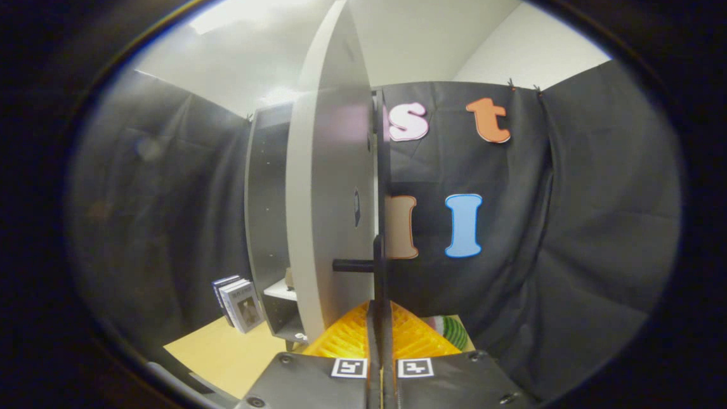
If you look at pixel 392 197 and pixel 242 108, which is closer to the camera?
pixel 392 197

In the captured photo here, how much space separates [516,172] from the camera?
639 millimetres

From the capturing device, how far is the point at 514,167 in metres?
0.643

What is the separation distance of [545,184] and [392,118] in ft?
2.346

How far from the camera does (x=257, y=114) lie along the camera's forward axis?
1.608 ft

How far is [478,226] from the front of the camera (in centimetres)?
72.8

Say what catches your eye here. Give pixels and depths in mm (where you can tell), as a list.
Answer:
- shoe cabinet door [330,191]
- short dark bar handle [353,266]
- light wooden table [225,356]
- pale shelf [281,292]: 521 mm

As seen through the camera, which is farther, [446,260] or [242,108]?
[242,108]

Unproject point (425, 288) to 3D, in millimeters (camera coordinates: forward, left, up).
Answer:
(813, -270, -420)

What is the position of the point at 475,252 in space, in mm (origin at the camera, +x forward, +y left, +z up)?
(736, -453, -220)

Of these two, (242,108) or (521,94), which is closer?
(521,94)

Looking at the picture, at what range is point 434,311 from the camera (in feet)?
2.645

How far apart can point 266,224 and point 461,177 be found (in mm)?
715

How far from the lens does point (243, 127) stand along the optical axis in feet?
3.491

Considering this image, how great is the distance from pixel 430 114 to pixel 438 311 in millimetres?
1013

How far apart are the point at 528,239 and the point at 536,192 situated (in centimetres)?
22.4

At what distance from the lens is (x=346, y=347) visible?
0.256ft

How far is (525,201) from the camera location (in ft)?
2.036
